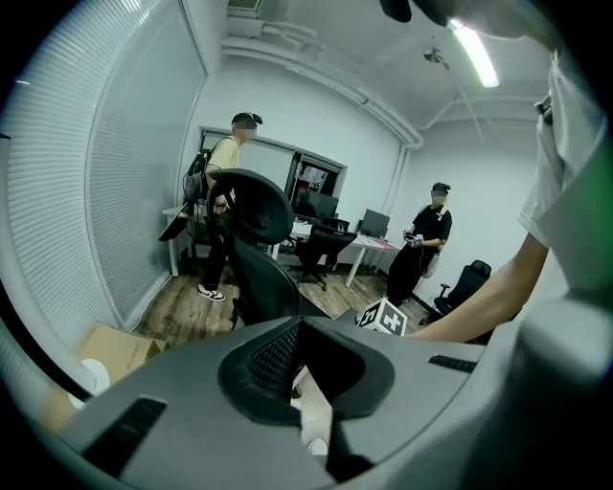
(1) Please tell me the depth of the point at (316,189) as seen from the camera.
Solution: 238.7 cm
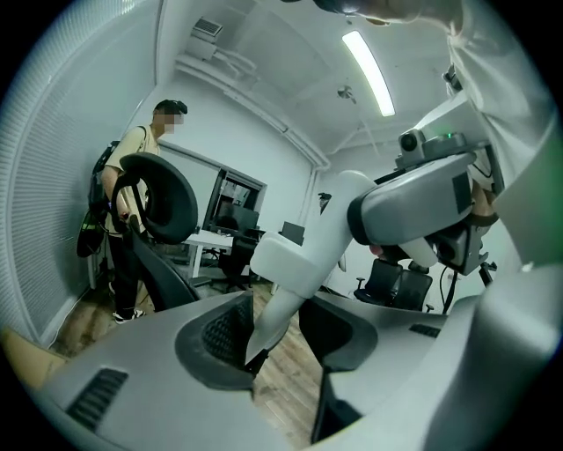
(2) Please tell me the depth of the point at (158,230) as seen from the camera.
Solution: 20.3 cm
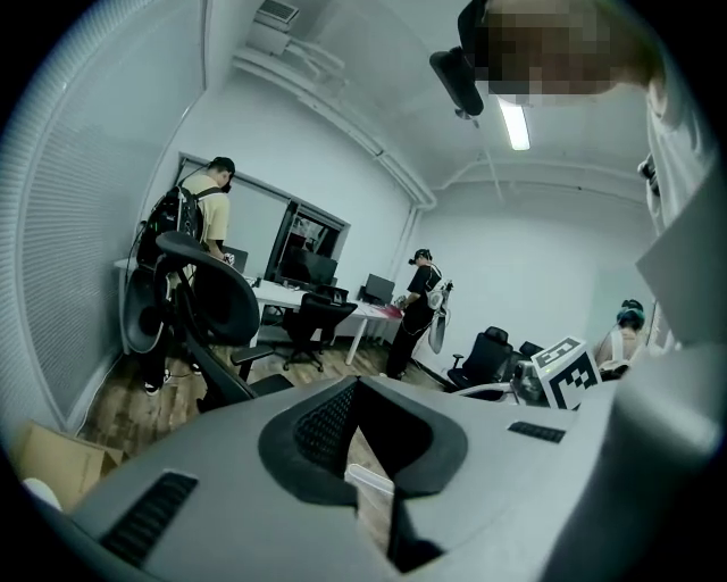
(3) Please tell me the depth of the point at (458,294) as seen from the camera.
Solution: 259.9 cm
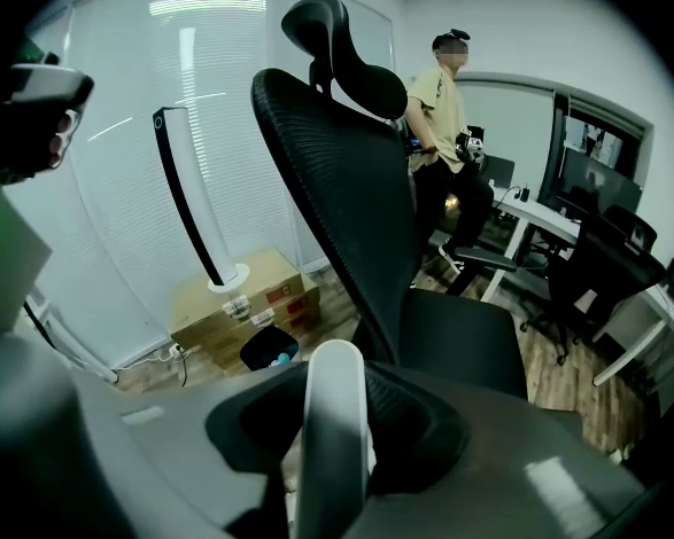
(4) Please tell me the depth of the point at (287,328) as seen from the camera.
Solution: 100.7 cm
